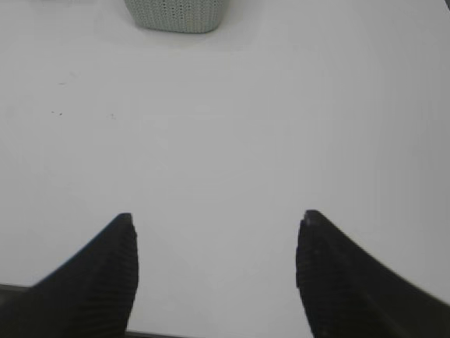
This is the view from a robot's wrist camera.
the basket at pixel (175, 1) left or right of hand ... left
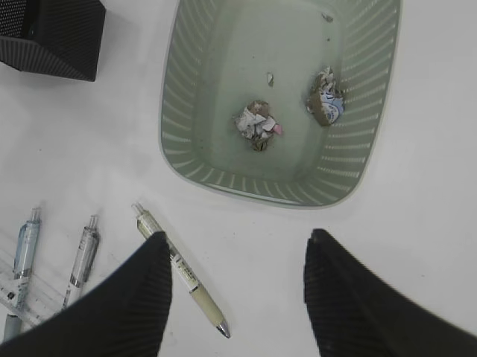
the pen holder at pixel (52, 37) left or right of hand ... left
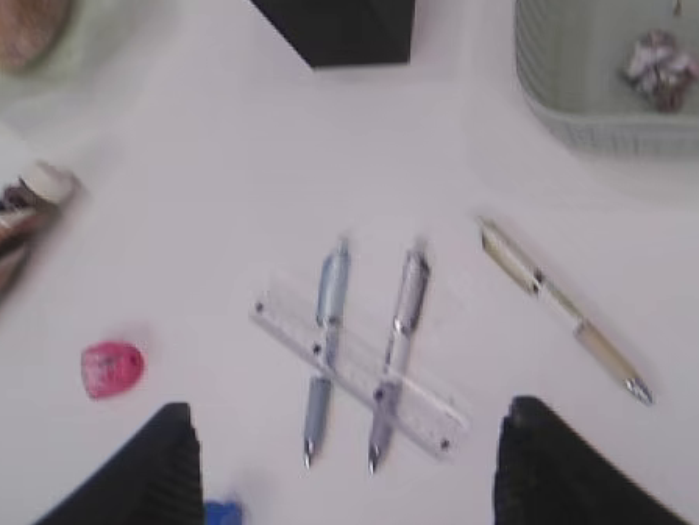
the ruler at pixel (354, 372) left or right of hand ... right
